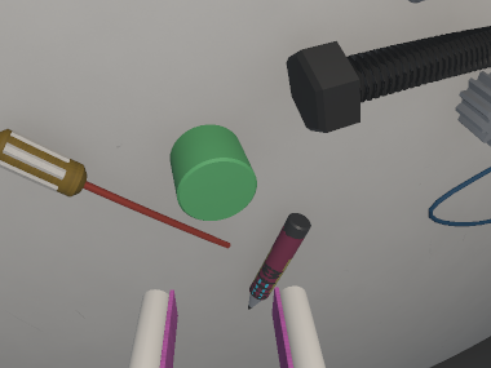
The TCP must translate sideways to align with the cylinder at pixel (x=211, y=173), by 4 mm to the left.
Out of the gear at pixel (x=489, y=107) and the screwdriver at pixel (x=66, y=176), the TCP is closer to the screwdriver.
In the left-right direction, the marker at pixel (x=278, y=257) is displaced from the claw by 32 mm to the right.
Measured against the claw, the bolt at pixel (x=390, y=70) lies right.
